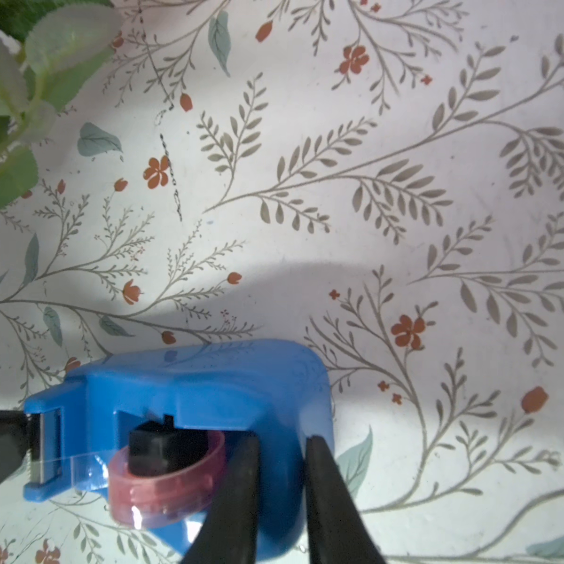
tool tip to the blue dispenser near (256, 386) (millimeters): 22
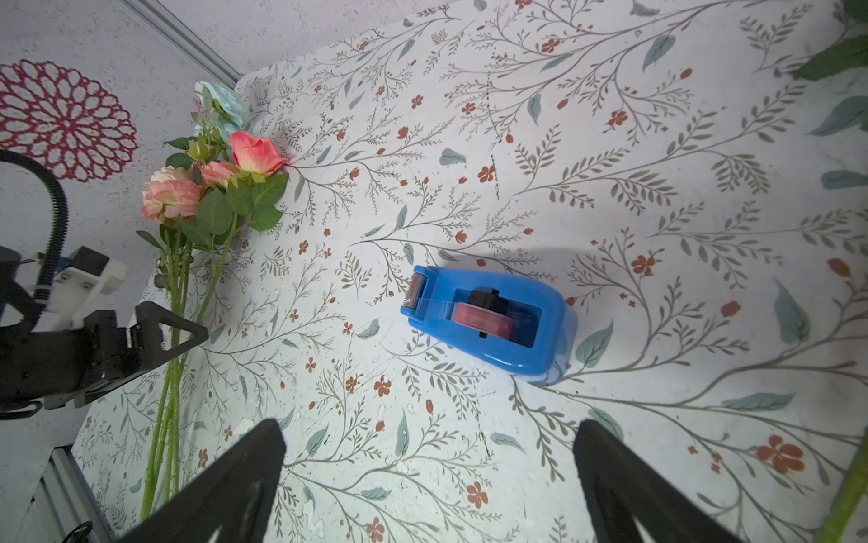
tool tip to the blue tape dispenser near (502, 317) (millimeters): 100
